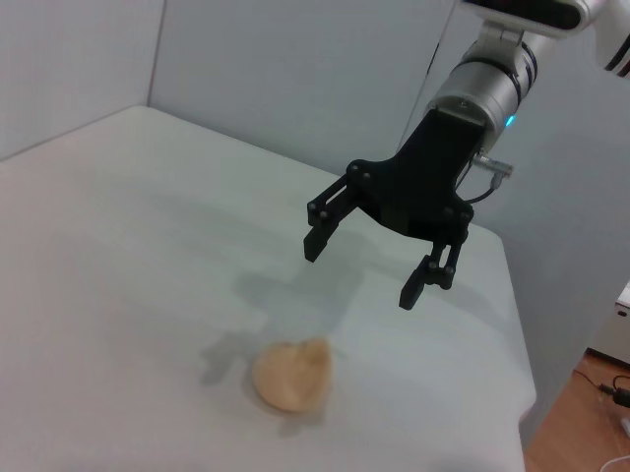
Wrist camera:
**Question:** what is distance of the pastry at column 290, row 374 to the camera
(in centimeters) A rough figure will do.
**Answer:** 47 centimeters.

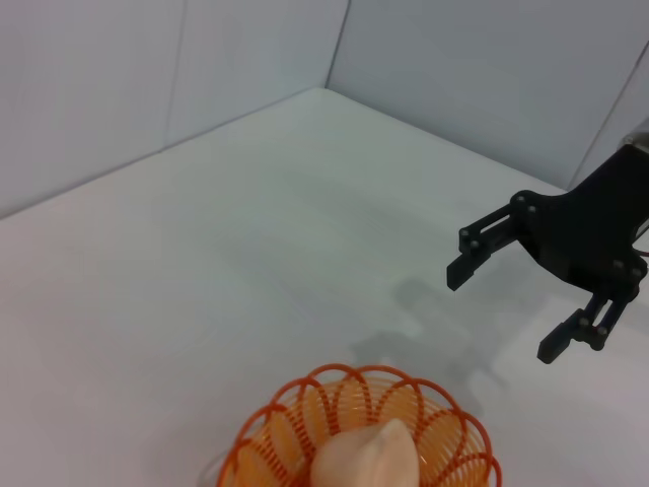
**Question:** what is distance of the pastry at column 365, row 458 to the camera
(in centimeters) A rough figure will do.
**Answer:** 37 centimeters.

